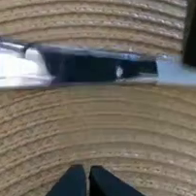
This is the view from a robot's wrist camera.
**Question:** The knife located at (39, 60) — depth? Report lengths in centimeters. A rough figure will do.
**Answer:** About 12 cm from the camera.

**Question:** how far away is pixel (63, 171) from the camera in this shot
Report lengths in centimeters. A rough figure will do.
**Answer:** It's about 12 cm away.

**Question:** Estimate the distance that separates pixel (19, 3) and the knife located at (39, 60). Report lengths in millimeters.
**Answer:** It's about 28 mm.

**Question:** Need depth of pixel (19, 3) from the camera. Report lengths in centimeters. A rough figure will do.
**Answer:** About 13 cm from the camera.

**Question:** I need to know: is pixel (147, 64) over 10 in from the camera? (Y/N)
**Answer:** N

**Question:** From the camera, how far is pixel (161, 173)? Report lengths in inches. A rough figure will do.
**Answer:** 5 in from the camera.

